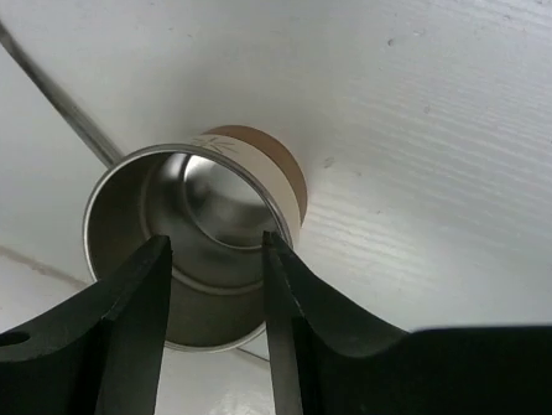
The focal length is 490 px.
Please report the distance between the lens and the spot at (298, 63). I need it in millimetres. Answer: Roughly 219 mm.
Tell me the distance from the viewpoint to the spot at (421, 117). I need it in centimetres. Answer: 21.7 cm.
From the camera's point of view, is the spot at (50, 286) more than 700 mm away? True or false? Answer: False
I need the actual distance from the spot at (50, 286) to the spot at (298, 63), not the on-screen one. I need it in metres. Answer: roughly 0.191 m
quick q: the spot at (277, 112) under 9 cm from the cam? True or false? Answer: False
